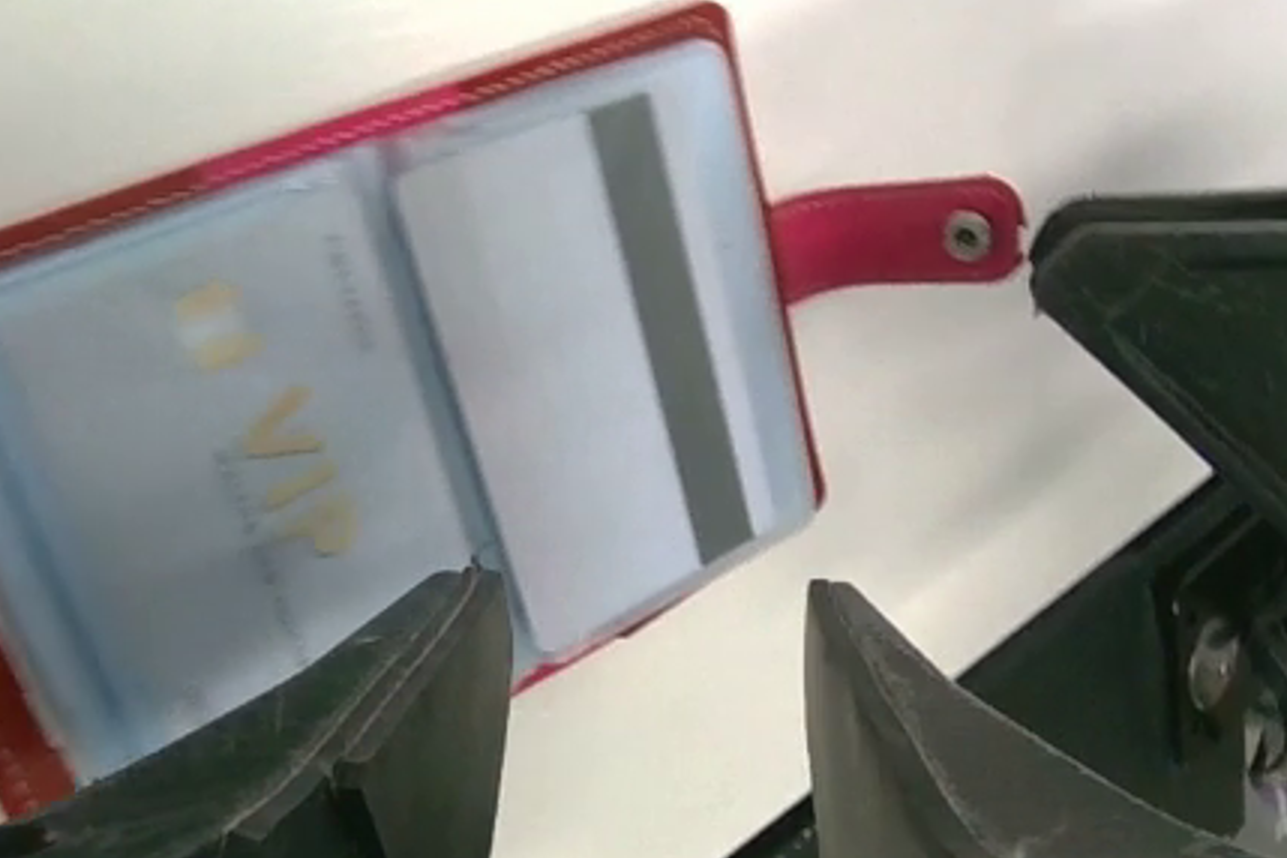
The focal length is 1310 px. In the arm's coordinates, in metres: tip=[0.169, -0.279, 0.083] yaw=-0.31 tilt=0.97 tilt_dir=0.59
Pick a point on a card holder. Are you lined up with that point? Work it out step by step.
Card holder: pixel (388, 352)
Where the gripper would land, going straight down: (367, 501)
Error right in the image ≈ 0.004 m
Error up in the image ≈ 0.022 m
Image right, in the arm's axes = (cos(yaw), sin(yaw)) = (cos(-0.31), sin(-0.31)) = (0.952, -0.305)
Image up, in the arm's axes = (-sin(yaw), cos(yaw)) = (0.305, 0.952)
Move = error right * image right + error up * image up = 0.004 * (0.952, -0.305) + 0.022 * (0.305, 0.952) = (0.011, 0.020) m
Target = tip + move = (0.169, -0.279) + (0.011, 0.020) = (0.180, -0.259) m
Distance to move = sqrt(0.011^2 + 0.020^2) = 0.023 m
Lined up (within 0.02 m)? 0.023 >= 0.02, so no
